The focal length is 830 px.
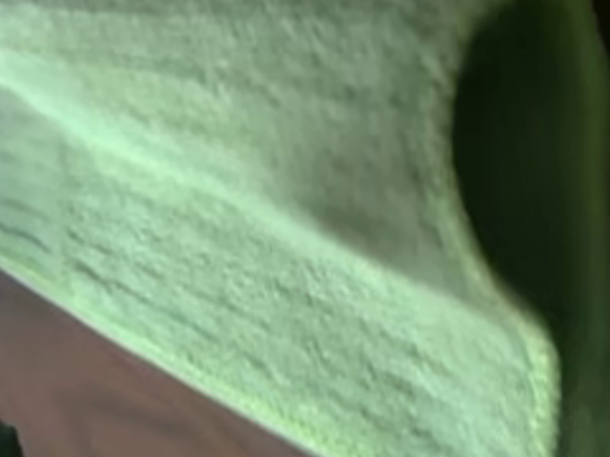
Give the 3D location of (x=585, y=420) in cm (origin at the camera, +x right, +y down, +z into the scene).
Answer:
(3.7, 2.6, 10.7)

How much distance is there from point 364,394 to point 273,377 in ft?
0.086

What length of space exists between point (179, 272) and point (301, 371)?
0.042 m

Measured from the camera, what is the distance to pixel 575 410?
0.106 meters

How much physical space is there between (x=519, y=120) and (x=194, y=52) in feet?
0.171

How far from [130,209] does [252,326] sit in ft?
0.159

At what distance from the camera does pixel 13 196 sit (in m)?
0.252

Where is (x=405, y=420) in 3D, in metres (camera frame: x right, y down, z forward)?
(0.017, 0.031, 0.135)

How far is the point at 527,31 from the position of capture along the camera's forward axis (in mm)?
94

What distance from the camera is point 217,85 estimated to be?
0.123m

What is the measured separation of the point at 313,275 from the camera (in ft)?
0.483

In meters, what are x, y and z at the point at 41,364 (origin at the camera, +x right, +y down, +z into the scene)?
(-0.097, 0.051, 0.327)

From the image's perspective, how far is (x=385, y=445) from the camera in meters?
0.139

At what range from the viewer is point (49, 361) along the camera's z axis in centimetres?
31.8

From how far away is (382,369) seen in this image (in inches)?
5.41

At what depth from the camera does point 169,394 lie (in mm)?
239
